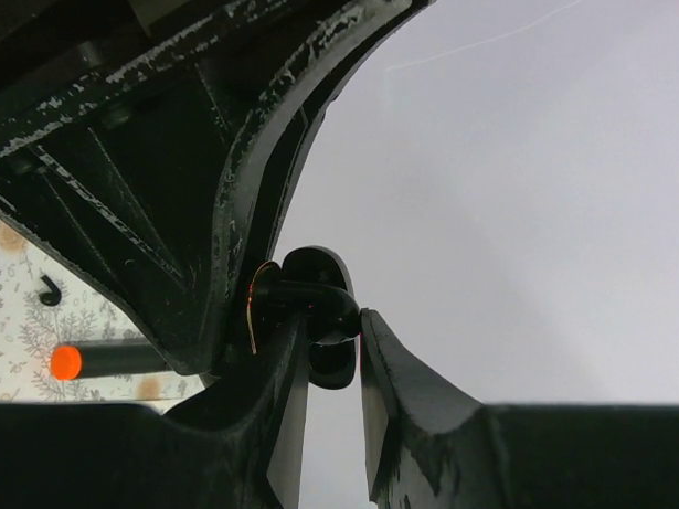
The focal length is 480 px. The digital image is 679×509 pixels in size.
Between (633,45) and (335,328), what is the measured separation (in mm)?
601

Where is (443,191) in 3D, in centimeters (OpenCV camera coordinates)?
(13.8, -8.4, 63.8)

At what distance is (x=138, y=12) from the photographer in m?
0.085

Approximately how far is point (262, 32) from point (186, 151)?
3.4cm

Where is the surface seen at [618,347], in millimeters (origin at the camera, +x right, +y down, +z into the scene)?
(325, 108, 554)

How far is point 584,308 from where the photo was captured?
1.866ft

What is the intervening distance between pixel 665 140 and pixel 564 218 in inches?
5.28

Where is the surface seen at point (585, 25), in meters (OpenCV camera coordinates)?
(0.296, -0.275, 0.575)

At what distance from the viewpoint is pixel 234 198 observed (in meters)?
0.097

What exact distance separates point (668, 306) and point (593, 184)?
16.1cm

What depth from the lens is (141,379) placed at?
568 mm

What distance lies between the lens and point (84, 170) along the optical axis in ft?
0.347

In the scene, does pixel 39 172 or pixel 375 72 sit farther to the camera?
pixel 375 72

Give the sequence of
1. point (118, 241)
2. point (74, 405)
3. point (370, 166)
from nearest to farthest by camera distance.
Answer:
point (74, 405) < point (118, 241) < point (370, 166)

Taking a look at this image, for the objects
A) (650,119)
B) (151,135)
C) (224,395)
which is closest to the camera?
(224,395)

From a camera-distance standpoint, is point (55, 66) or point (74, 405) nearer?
point (74, 405)

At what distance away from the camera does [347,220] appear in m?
0.690

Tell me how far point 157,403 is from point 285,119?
1.893 feet

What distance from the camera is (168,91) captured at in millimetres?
94

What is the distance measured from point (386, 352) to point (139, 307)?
73 millimetres

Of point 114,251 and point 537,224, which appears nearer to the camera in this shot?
point 114,251

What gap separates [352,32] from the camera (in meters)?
0.072

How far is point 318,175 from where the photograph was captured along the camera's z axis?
2.332ft
